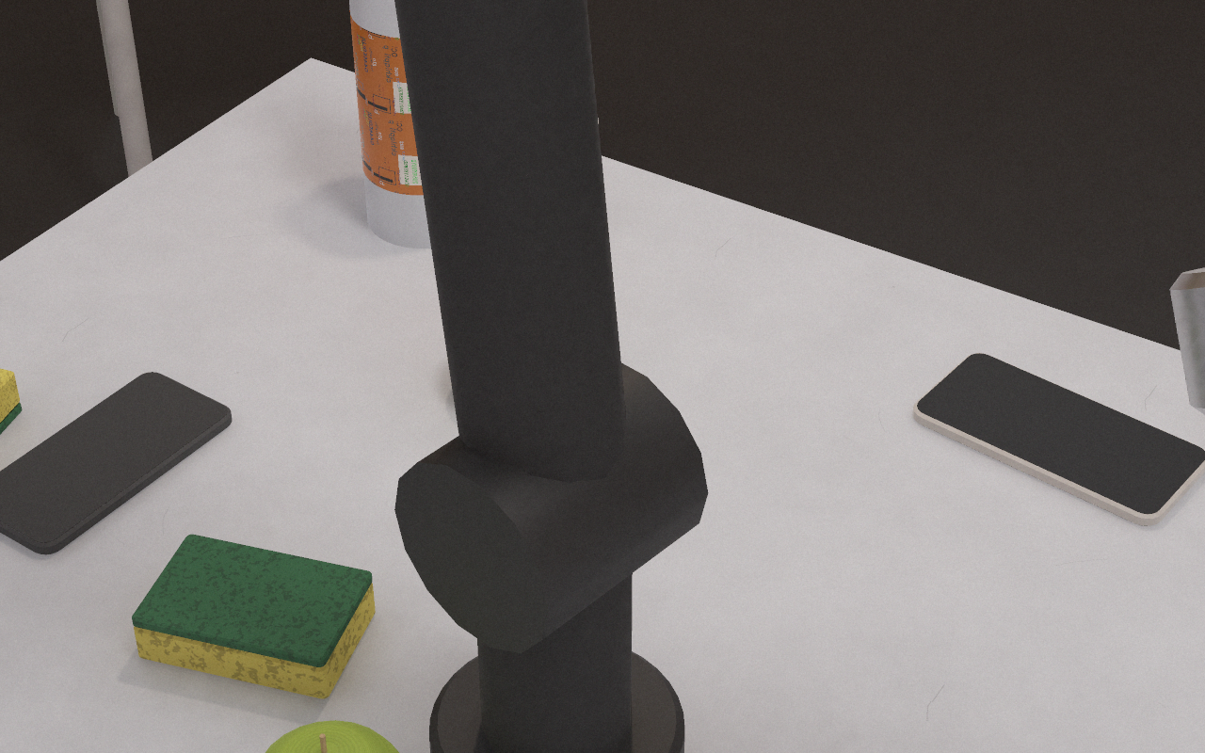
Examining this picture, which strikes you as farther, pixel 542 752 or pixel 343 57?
pixel 343 57

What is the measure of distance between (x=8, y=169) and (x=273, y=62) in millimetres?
392

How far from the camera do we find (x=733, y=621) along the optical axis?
3.532 feet

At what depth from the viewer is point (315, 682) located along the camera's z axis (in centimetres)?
102.6

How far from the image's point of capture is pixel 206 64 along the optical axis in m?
2.787

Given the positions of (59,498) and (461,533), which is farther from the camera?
(59,498)

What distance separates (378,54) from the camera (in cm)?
126.5

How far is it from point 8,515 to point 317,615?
0.203 m

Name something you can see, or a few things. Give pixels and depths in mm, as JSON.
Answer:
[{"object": "phone", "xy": [104, 460], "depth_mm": 1166}]

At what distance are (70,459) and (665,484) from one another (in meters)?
0.430

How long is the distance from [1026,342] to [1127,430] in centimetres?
10.3

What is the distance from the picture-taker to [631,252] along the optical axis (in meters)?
1.340

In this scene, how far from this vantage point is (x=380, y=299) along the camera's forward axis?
4.266ft

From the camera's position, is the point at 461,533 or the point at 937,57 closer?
the point at 461,533

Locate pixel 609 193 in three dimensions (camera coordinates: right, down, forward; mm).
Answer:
(5, -120, 1395)

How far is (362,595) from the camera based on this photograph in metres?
1.056

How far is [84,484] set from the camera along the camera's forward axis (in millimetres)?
1150

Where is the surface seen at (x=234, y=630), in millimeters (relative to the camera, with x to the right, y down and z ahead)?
(-179, 123, 1032)
